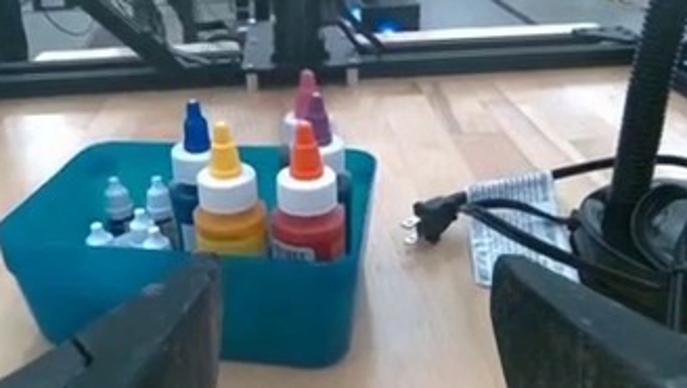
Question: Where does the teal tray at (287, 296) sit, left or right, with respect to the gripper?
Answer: left

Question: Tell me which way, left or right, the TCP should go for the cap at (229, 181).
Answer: left

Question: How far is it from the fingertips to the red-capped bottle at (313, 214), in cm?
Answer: around 18.7 centimetres

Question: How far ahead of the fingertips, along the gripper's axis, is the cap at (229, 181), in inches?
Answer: around 7.3 inches

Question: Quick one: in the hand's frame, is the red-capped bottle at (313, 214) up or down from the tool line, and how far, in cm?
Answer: 5.7 centimetres down

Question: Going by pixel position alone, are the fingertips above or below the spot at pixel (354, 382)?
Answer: above

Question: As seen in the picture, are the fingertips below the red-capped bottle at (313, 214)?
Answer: yes

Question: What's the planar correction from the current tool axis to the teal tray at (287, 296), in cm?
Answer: 1.4 centimetres left / 9.1 centimetres down

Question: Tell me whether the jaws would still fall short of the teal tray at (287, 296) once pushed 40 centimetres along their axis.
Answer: no

